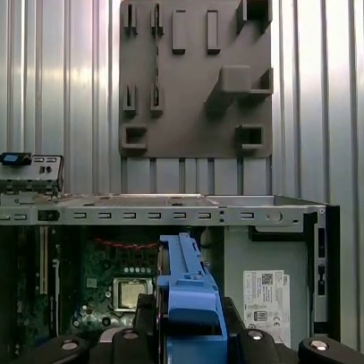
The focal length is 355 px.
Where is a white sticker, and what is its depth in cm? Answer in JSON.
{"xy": [267, 293], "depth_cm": 32.4}
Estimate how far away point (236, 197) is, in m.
0.47
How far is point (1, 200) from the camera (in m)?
0.36
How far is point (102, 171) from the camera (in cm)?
48.4
